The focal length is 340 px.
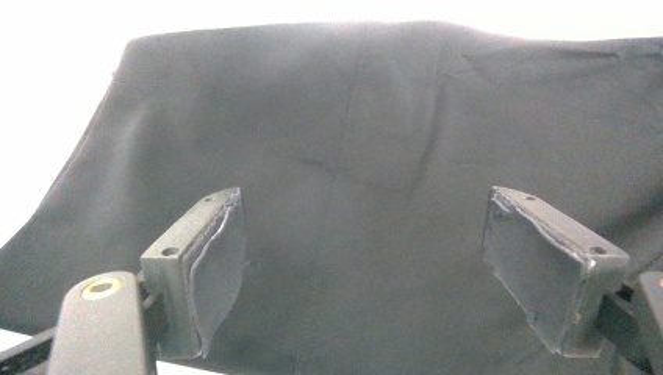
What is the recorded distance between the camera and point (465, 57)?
20.2 cm

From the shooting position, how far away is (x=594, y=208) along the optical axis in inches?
6.40

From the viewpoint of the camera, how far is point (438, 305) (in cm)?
13.7

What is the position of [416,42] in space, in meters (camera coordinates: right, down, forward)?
(0.051, -0.088, 0.205)

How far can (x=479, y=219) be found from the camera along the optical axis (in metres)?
0.16

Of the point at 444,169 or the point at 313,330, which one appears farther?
the point at 444,169

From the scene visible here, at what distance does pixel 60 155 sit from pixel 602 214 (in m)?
0.26

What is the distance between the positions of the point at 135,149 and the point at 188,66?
56 millimetres

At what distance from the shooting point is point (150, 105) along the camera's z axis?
0.17m

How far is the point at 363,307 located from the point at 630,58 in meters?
0.23

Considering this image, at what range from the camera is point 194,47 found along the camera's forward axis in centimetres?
19.0

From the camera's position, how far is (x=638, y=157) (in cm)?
17.9

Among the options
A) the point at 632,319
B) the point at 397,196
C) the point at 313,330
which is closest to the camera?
the point at 632,319

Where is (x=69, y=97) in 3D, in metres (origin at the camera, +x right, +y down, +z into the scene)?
(-0.131, -0.045, 0.169)

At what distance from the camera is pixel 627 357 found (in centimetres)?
6.1

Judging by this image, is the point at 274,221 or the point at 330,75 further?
the point at 330,75

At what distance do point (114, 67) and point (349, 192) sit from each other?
14.2 centimetres
